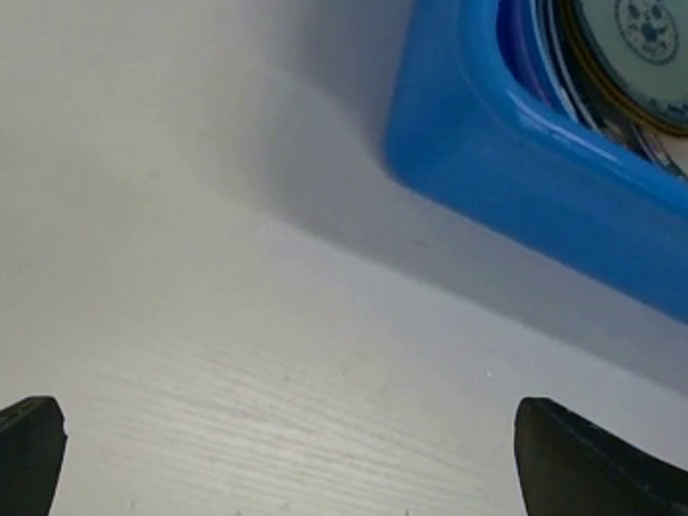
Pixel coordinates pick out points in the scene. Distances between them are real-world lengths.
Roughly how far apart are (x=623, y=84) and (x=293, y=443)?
0.28 metres

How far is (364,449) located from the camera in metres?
0.38

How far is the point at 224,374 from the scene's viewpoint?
0.35 meters

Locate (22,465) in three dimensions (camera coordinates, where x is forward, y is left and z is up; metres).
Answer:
(0.124, 0.053, -0.034)

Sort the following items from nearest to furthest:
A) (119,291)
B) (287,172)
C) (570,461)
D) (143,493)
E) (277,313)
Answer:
(570,461)
(143,493)
(119,291)
(277,313)
(287,172)

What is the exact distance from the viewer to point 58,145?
352 millimetres

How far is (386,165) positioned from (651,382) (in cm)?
21.7

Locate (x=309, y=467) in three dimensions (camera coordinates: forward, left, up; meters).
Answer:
(0.359, 0.016, -0.099)

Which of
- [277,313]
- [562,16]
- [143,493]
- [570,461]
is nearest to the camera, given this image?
[570,461]

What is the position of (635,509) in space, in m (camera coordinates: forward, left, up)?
(0.093, -0.036, -0.031)

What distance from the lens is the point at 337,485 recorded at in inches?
14.27

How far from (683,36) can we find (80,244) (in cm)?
39.5

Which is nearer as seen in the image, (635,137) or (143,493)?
(143,493)

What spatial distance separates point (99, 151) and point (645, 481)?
0.31 m

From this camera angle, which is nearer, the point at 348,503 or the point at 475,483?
the point at 348,503

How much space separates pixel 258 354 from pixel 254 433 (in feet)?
0.12

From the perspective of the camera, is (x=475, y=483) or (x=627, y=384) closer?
(x=475, y=483)

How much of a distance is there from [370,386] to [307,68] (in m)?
0.18

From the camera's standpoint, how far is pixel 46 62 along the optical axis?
363mm

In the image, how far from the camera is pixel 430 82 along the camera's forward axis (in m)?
0.38

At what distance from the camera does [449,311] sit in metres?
0.42

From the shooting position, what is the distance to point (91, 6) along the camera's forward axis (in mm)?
383

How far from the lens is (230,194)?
15.17 inches
